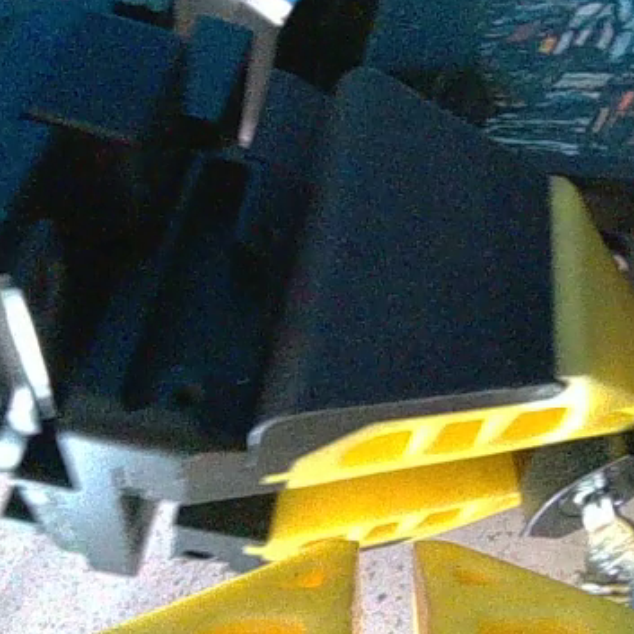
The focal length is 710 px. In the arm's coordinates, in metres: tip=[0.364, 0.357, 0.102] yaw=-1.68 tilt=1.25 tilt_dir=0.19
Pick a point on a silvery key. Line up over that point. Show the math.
Silvery key: at (622, 545)
Where the gripper would land: (386, 575)
Gap right in the image ~ 0.017 m
Gap up in the image ~ 0.011 m
Image right, in the arm's axes = (cos(yaw), sin(yaw)) = (cos(-1.68), sin(-1.68)) = (-0.109, -0.994)
Image up, in the arm's axes = (-sin(yaw), cos(yaw)) = (0.994, -0.109)
Move = gap right * image right + gap up * image up = 0.017 * (-0.109, -0.994) + 0.011 * (0.994, -0.109) = (0.009, -0.018) m
Goal = tip + move = (0.364, 0.357) + (0.009, -0.018) = (0.373, 0.339) m
Distance to move = sqrt(0.009**2 + (-0.018)**2) = 0.02012 m
Lined up before the move (within 0.02 m)? 0.02012 >= 0.02, so no
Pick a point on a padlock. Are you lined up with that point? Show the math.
Padlock: at (589, 478)
Where the gripper would land: (386, 575)
Gap right in the image ~ 0.018 m
Gap up in the image ~ 0.018 m
Image right, in the arm's axes = (cos(yaw), sin(yaw)) = (cos(-1.68), sin(-1.68)) = (-0.109, -0.994)
Image up, in the arm's axes = (-sin(yaw), cos(yaw)) = (0.994, -0.109)
Move = gap right * image right + gap up * image up = 0.018 * (-0.109, -0.994) + 0.018 * (0.994, -0.109) = (0.016, -0.020) m
Goal = tip + move = (0.364, 0.357) + (0.016, -0.020) = (0.380, 0.337) m
Distance to move = sqrt(0.016**2 + (-0.020)**2) = 0.026 m
Lined up (within 0.02 m)? 0.026 >= 0.02, so no
